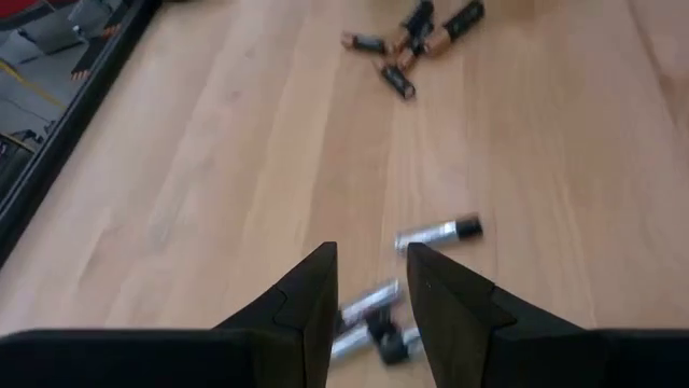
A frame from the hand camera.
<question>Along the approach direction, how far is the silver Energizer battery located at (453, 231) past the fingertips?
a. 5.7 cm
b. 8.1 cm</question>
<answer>a.</answer>
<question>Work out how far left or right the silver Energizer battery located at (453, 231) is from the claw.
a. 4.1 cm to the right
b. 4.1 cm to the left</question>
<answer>a.</answer>
